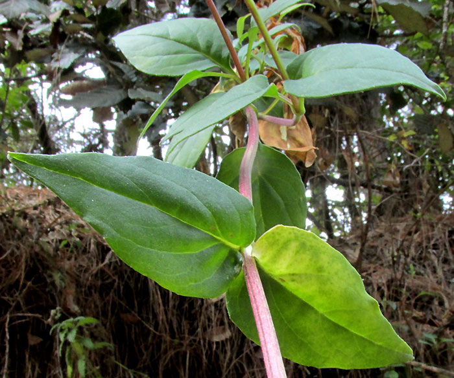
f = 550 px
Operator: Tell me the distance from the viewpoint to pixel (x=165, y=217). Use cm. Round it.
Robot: 20 cm
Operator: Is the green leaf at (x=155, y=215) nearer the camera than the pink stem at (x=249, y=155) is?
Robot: yes
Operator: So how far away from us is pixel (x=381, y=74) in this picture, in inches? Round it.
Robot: 8 in
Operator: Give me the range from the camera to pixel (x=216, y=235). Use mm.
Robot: 214 mm
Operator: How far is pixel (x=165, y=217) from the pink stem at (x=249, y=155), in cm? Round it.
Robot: 7 cm
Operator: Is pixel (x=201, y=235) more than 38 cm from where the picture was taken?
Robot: no
